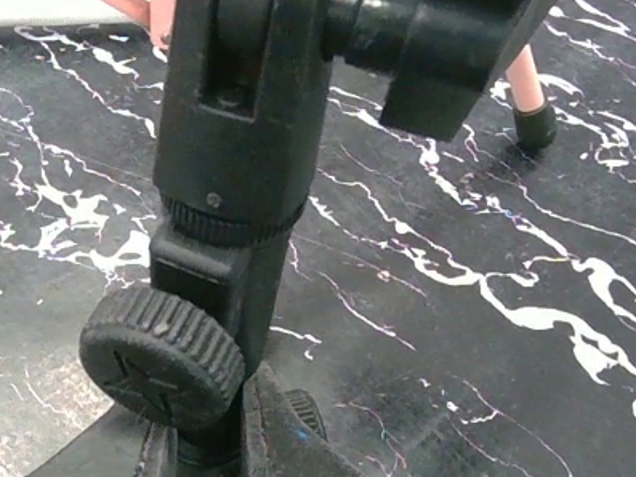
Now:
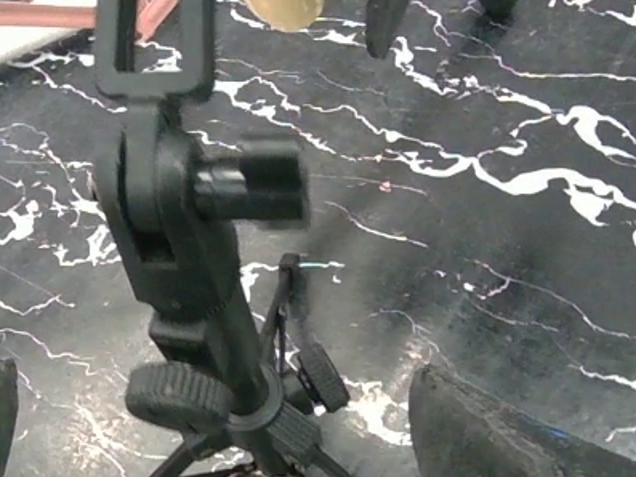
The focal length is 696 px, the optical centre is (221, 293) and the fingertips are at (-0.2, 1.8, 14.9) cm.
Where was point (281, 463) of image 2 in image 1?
out of view
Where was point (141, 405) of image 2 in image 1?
[108, 343]
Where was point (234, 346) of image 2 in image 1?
[249, 320]
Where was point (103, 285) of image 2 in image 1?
[42, 282]
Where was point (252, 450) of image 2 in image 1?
out of view
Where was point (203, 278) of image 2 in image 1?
[278, 158]
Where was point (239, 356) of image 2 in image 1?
[248, 338]
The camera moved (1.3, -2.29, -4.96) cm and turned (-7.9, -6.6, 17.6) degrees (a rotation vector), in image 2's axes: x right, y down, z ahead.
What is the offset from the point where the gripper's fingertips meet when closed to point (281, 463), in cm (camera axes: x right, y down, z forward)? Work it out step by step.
Match in image 1: out of view, so can't triangulate
Depth by eye ≈ 22.6 cm
Right of the camera = (x − centre x) × depth / focal length = (281 − 221) × 22.6 / 696 = 1.9 cm
Down from the camera = (y − centre y) × depth / focal length = (463 − 293) × 22.6 / 696 = 5.5 cm
Offset = (right, down, depth) − fingertips = (1.9, 5.5, 22.6) − (-0.2, 1.8, 14.9) = (2.1, 3.7, 7.7) cm
If I closed now, would that point be between the fingertips? no
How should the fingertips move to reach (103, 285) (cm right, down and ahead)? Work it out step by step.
Match in image 1: (42, 282)
Lens distortion: small
Without the rotation = (42, 282) rotated by (7.9, 6.6, -17.6) degrees = (114, 230)
Disparity in y = 230 − 285 = -55 px
Pixels from centre = 230 − 293 = -63 px
Depth = (focal length × move down − pixels from centre × move ahead) / disparity = (696 × (-2.29) − (-63) × (-4.96)) / (-55) = (-1593.84 − 312.48) / (-55) = -1906.32 / (-55) = 34.7 cm
Right of the camera = (x − centre x) × depth / focal length = (103 − 221) × 34.7 / 696 = -5.9 cm
Down from the camera = (y − centre y) × depth / focal length = (285 − 293) × 34.7 / 696 = -0.4 cm
Offset = (right, down, depth) − fingertips = (-5.9, -0.4, 34.7) − (-0.2, 1.8, 14.9) = (-5.7, -2.2, 19.8) cm
If I closed now, would that point be between the fingertips? no
